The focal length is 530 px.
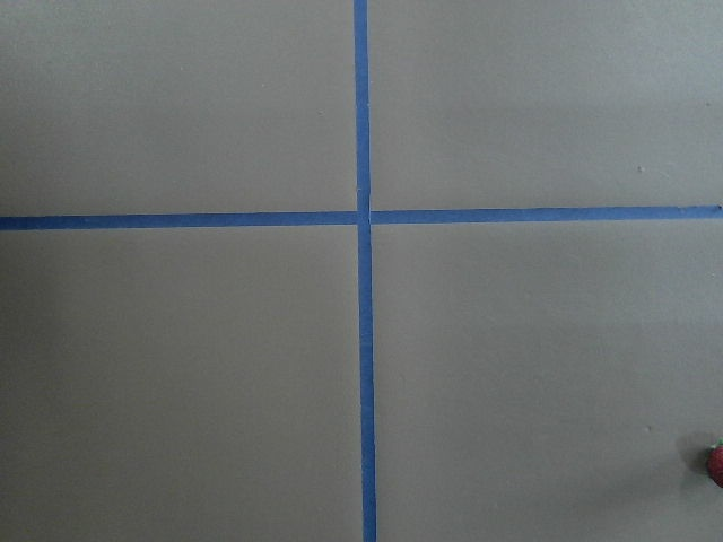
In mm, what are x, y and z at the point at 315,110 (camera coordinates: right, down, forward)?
(-34, -122, 392)

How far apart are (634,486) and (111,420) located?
38.7cm

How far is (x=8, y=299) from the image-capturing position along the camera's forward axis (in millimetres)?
386

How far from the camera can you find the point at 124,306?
0.387 metres

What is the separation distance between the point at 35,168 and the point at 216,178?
13.5 cm

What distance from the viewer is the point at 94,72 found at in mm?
392

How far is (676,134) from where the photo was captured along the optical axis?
39.3cm

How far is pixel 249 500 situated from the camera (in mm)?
384

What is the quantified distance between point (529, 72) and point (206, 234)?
0.885ft

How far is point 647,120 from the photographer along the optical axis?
39.3 centimetres

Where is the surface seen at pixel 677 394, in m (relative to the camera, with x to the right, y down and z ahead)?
(0.233, 0.089, 0.387)

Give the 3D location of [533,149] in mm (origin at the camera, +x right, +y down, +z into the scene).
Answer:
(128, -93, 392)

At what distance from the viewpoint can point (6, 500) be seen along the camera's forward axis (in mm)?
382

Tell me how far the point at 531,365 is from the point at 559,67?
0.735 ft

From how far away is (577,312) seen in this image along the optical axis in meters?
0.389

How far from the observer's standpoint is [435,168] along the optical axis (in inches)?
15.41

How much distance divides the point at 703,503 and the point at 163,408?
1.323 feet

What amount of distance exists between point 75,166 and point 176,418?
20.1 cm
